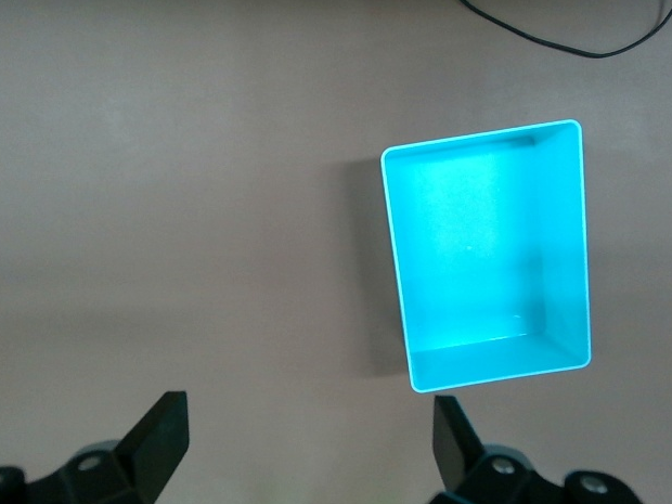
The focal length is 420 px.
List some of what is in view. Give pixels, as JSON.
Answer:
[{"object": "teal bin", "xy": [398, 249]}]

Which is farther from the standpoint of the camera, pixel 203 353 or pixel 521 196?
pixel 203 353

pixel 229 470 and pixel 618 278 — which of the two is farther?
pixel 229 470

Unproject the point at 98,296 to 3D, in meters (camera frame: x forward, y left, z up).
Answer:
(0.635, 0.360, -0.067)

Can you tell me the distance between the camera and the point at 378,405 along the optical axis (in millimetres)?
666

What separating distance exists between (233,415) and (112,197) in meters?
0.38

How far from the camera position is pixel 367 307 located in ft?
2.09

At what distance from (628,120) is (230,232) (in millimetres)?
595

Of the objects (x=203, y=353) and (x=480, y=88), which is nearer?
(x=480, y=88)

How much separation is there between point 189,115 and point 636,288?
71.4cm

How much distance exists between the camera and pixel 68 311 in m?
0.64

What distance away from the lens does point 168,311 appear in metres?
0.64

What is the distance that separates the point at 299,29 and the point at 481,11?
0.25 meters

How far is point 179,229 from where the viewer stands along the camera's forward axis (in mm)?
617

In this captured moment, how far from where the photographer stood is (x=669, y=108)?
58.5 cm

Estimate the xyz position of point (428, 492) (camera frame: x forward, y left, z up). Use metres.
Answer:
(0.694, -0.155, -0.402)

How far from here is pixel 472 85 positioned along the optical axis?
1.905ft

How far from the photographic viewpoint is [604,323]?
0.64 m
